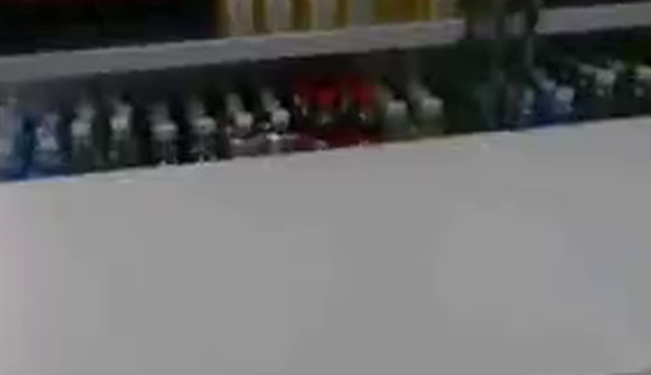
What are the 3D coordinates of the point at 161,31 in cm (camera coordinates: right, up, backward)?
(-28.4, 26.6, -132.8)

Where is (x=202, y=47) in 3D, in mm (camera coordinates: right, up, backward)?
(-211, 235, -1320)

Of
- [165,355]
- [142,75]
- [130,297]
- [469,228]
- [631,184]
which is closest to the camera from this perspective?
[165,355]

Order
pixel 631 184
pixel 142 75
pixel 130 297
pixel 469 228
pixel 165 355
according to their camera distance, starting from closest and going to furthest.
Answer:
pixel 165 355, pixel 130 297, pixel 469 228, pixel 631 184, pixel 142 75

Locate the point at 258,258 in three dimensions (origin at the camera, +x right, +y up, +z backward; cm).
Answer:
(-4.3, -4.5, -47.9)

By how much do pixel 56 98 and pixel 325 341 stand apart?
1.260m

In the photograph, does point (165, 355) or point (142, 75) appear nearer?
point (165, 355)

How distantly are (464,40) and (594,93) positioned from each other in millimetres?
301

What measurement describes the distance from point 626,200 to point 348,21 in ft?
2.991

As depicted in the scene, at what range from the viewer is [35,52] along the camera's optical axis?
1255mm

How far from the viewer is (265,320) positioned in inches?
16.29

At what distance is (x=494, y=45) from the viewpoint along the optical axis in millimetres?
1391

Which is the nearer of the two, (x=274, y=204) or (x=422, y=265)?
(x=422, y=265)

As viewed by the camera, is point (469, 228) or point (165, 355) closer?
point (165, 355)

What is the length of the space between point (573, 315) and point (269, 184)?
250 millimetres

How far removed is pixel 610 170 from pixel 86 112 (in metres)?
1.052

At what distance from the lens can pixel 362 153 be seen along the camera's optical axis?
0.648m

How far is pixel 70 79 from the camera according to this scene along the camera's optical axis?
1.513 m

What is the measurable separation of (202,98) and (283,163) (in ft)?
3.147

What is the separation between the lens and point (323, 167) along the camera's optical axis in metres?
0.618

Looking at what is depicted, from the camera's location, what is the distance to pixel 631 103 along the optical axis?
5.305 feet

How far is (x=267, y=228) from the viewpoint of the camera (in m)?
0.521

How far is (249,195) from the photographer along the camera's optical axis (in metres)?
0.570
